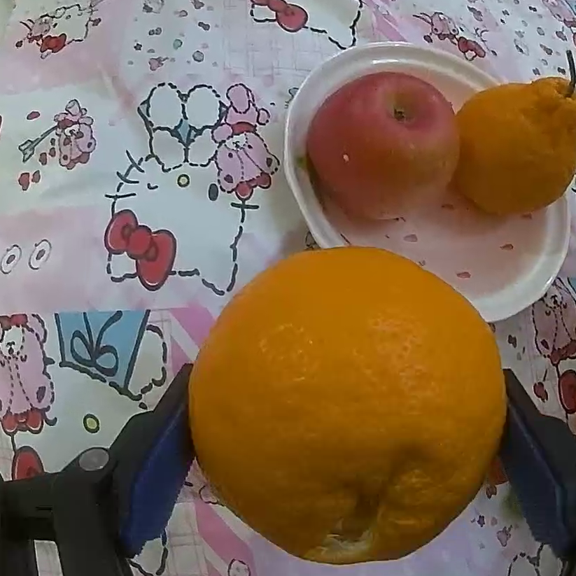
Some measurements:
[request] A robot ignoring depth compares the image sizes of the red apple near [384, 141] and the medium orange near [349, 399]. Would it overestimate or underestimate the true size of the medium orange near [349, 399] relative to the red apple?
[reply] overestimate
[request] As a diptych made by cutting this image in two, which panel omits the red apple, right or left?
[reply] left
[request] Towing the red apple and the medium orange near [349, 399] away from the lens together, is the red apple the trailing one?
[reply] no
